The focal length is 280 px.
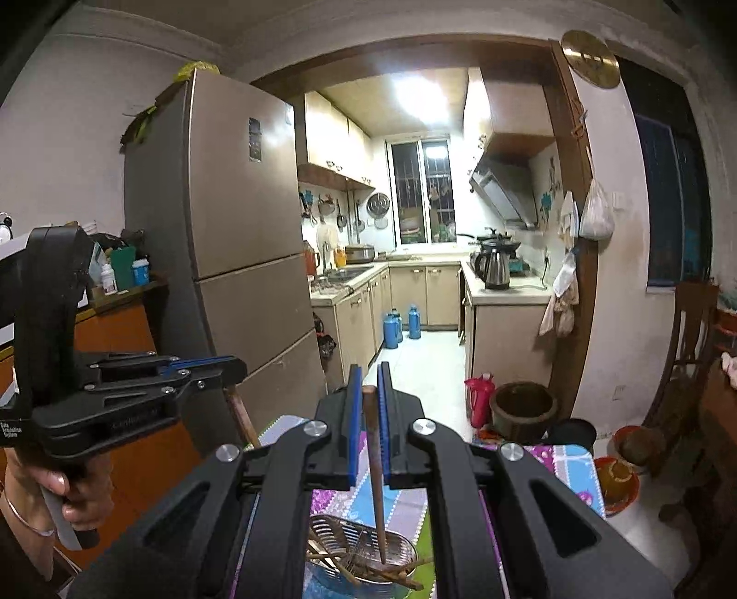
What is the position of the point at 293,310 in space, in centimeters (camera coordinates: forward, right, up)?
(114.7, -32.0, -2.5)

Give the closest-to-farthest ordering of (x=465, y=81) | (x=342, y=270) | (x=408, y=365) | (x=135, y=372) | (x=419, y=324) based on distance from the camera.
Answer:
(x=135, y=372)
(x=465, y=81)
(x=408, y=365)
(x=342, y=270)
(x=419, y=324)

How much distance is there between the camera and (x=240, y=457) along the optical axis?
2.52 inches

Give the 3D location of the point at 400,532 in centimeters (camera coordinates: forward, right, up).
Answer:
(35.8, 5.0, -38.1)

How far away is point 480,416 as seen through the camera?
152.5 cm

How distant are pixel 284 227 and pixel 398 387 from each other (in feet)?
5.030

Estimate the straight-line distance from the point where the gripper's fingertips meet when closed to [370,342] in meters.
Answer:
2.318

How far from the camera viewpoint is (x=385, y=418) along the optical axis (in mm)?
87

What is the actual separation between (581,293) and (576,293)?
0.031 m

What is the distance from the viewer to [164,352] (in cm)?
90.7

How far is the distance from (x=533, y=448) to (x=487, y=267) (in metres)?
1.244

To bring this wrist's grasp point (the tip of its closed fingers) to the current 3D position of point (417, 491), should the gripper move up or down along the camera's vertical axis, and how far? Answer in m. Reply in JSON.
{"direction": "down", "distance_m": 0.315}

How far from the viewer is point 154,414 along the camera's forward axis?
0.096 meters

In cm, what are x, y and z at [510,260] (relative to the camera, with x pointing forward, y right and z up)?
(186.5, 102.1, 32.2)

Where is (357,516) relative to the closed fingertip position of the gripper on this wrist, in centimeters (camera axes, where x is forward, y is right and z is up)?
(27.1, -2.4, -33.9)

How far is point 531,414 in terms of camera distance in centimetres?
135.3

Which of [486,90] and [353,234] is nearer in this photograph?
[486,90]

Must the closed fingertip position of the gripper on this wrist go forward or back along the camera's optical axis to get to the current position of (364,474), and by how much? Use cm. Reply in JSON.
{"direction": "forward", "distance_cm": 36.9}

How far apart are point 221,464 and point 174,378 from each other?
9.8cm

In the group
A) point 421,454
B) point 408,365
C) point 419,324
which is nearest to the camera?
point 421,454

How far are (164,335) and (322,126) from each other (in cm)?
180.2

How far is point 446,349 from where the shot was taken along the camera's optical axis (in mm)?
2673

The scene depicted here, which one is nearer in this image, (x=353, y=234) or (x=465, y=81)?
(x=465, y=81)

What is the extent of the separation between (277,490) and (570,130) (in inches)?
60.13

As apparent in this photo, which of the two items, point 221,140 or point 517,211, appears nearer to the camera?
point 221,140

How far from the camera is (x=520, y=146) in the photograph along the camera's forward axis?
1.359 m

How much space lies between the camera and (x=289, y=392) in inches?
43.64
